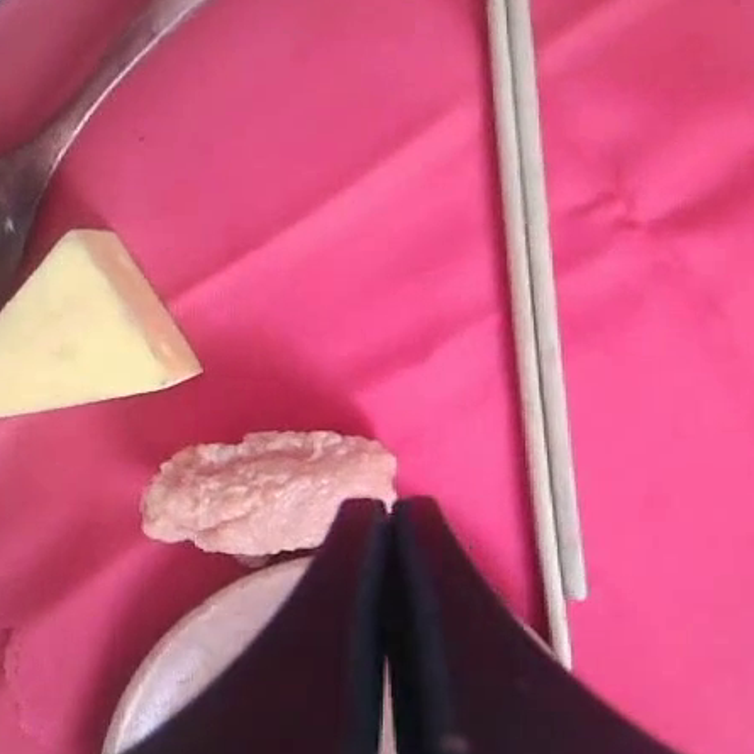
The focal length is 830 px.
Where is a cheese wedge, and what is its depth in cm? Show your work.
Pixel: (85, 334)
Edge pixels: (37, 268), (62, 406)
Span in the image = √((62 − 37)² + (406 − 268)²) = 140 px
Actual span ≈ 3.7 cm
Distance = focal length × actual span / span in the image = 830 × 3.7 / 140 = 21.9 cm
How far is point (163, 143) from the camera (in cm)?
25.7
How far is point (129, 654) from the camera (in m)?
0.25
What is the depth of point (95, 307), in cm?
22.2
